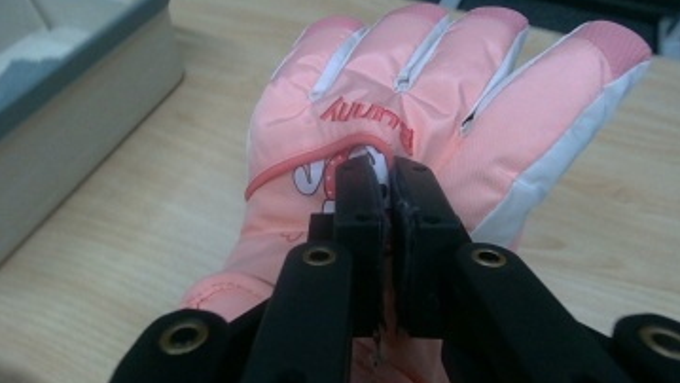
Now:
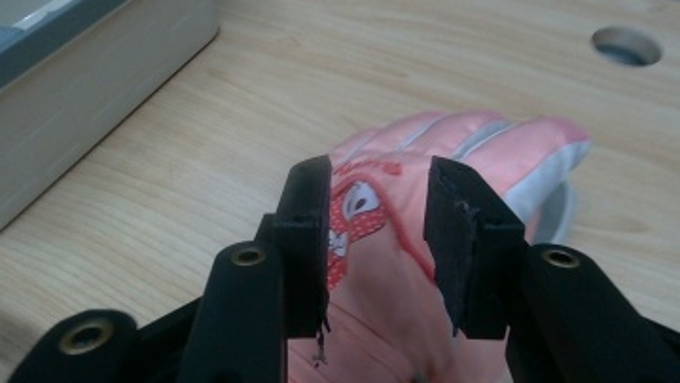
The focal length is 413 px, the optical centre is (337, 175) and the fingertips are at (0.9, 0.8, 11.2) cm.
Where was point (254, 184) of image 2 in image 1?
[228, 224]
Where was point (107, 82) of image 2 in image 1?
[82, 134]
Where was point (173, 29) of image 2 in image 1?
[142, 79]
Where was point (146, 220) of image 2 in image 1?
[127, 264]
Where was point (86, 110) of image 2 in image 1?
[63, 162]
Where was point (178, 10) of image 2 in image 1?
[147, 62]
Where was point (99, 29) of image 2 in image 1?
[76, 88]
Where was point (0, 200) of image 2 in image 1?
out of view
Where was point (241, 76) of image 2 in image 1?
[208, 120]
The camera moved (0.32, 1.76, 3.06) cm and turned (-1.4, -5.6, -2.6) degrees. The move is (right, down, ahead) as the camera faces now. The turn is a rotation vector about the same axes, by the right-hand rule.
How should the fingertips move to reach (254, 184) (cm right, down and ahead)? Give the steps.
In image 1: (228, 224)
Lens distortion: small
Corrected for the turn = (228, 224) rotated by (1.4, 5.6, 2.6) degrees = (269, 209)
Disparity in y = 209 − 184 = 25 px
Pixels from centre = 209 − 175 = 34 px
Depth = (focal length × move down − pixels from centre × move ahead) ÷ disparity = (413 × 1.76 − 34 × 3.06) ÷ 25 = (726.88 − 104.04) ÷ 25 = 622.84 ÷ 25 = 24.9 cm
Right of the camera = (x − centre x) × depth ÷ focal length = (254 − 337) × 24.9 ÷ 413 = -5.0 cm
Down from the camera = (y − centre y) × depth ÷ focal length = (184 − 175) × 24.9 ÷ 413 = 0.5 cm
Offset = (right, down, depth) − fingertips = (-5.0, 0.5, 24.9) − (0.9, 0.8, 11.2) = (-5.9, -0.3, 13.7) cm
Between the fingers? no
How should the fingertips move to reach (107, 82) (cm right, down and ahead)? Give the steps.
In image 1: (82, 134)
Lens distortion: small
Corrected for the turn = (82, 134) rotated by (1.4, 5.6, 2.6) degrees = (136, 116)
Disparity in y = 116 − 82 = 34 px
Pixels from centre = 116 − 175 = -59 px
Depth = (focal length × move down − pixels from centre × move ahead) ÷ disparity = (413 × 1.76 − (-59) × 3.06) ÷ 34 = (726.88 − (-180.54)) ÷ 34 = 907.42 ÷ 34 = 26.7 cm
Right of the camera ≈ -15.0 cm
Down from the camera ≈ -6.1 cm
Offset = (right, down, depth) − fingertips = (-15.0, -6.1, 26.7) − (0.9, 0.8, 11.2) = (-15.9, -6.9, 15.5) cm
Between the fingers? no
